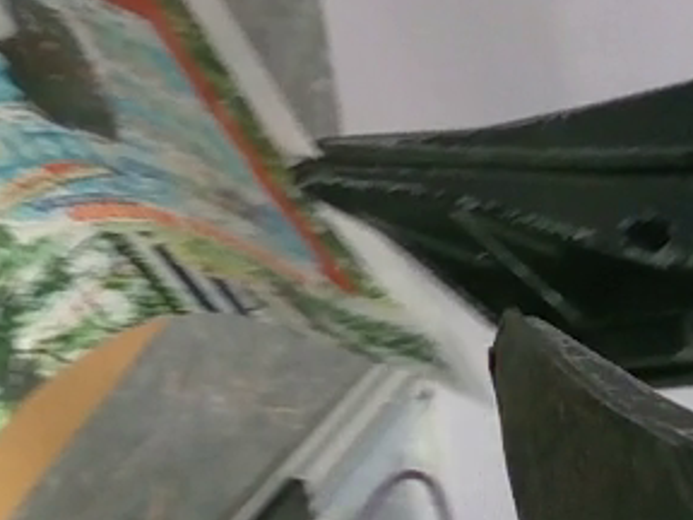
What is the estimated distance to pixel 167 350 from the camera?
628mm

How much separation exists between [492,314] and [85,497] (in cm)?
37.0

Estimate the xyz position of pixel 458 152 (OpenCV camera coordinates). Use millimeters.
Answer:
(25, -25, 246)

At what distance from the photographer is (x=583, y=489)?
11.3cm

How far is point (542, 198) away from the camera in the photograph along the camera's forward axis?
0.785 ft

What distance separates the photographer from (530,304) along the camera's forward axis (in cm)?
26.8

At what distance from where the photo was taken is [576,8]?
731 millimetres

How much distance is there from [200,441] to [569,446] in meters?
0.57

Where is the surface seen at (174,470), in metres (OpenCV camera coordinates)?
(-0.108, 0.129, 0.644)

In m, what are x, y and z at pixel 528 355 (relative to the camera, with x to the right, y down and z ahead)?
(0.022, 0.012, 0.133)

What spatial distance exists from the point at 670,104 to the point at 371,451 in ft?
2.15

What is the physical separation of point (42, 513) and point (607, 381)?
48.7 centimetres

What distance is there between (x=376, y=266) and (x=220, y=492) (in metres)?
0.43

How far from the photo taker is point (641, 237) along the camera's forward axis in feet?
0.77

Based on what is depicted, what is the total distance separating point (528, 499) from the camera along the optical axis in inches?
5.29

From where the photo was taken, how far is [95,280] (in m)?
0.47

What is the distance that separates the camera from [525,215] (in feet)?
0.79
